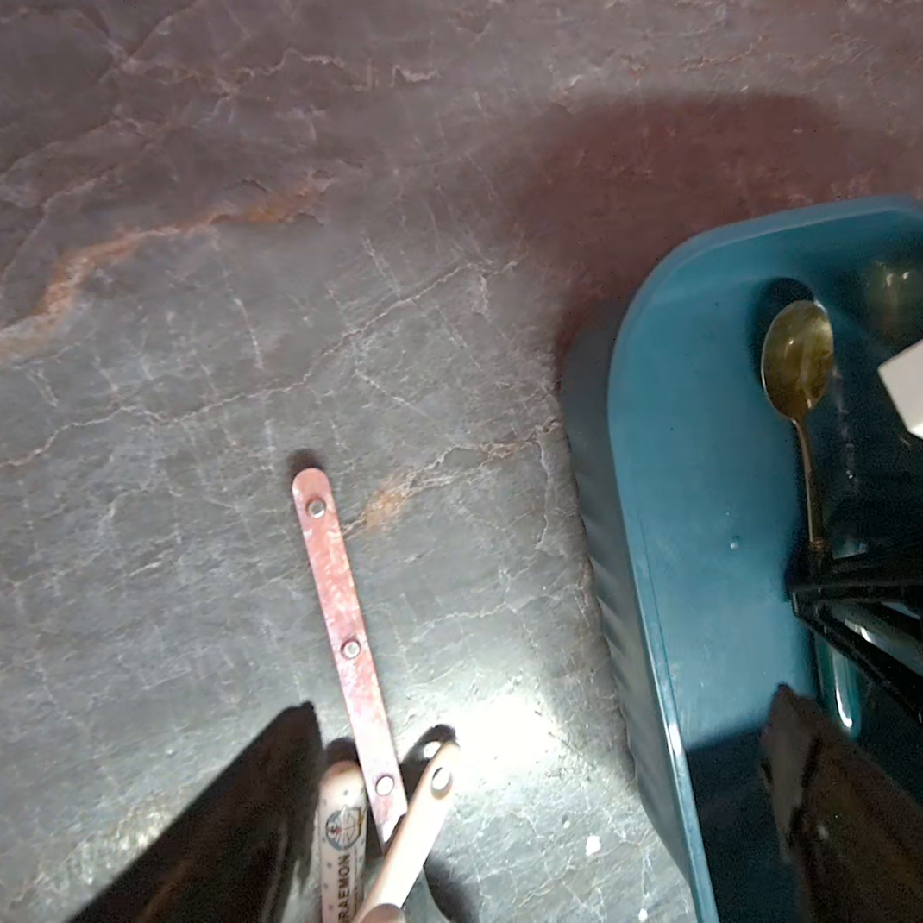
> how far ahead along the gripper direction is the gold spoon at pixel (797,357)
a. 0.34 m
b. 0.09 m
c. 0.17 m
c
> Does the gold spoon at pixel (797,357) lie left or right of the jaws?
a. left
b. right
b
